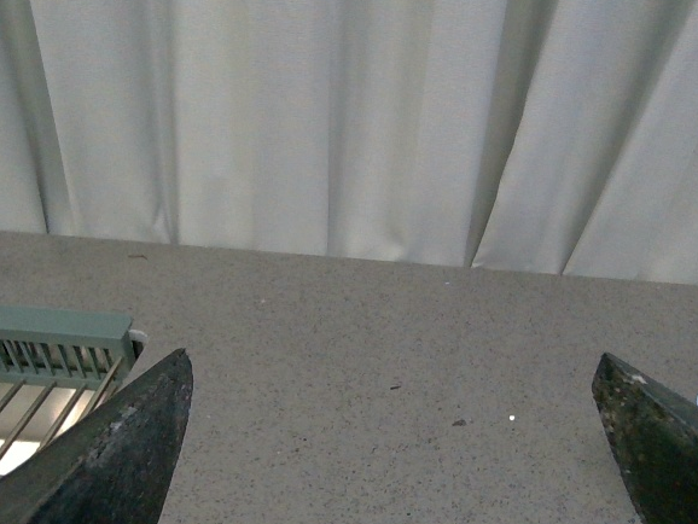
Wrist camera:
Question: Please give distance of the surface at column 337, row 506 from the grey-green slatted rack located at column 33, row 355.
Answer: 36.5 centimeters

Question: Which sits closer to the camera, the surface at column 337, row 506 or the grey-green slatted rack located at column 33, row 355, in this frame?
Answer: the surface at column 337, row 506

Question: Give the 3D distance separating the surface at column 316, row 211 and the surface at column 691, row 126.
Answer: 43.8 centimeters

Question: Could you estimate how far the surface at column 691, row 126 is from the camera?
Answer: 53.4 centimeters

Question: Judging from the image, how far is the surface at column 452, row 184 from the surface at column 94, row 395?
Answer: 46.0 centimeters

Question: i need the depth for the surface at column 94, row 395
Answer: 47.2 centimeters

Question: Is the surface at column 318, row 27 at less than 22 centimeters from the camera?
Answer: no

